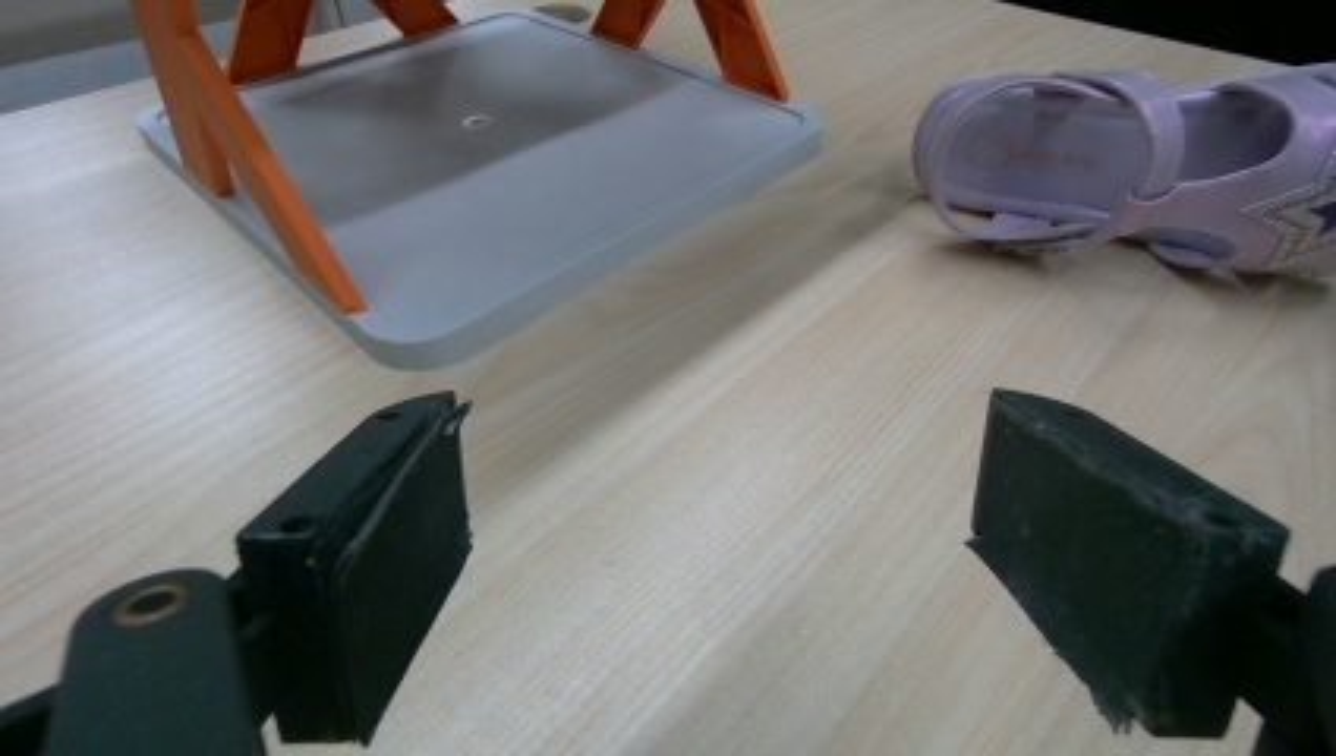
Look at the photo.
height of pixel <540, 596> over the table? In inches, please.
0.0 inches.
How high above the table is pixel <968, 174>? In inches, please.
0.8 inches.
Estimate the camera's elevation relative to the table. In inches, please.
5.9 inches.
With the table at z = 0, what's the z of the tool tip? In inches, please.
2.6 inches.
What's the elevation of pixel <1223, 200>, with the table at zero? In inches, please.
1.6 inches.
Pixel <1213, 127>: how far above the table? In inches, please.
2.2 inches.
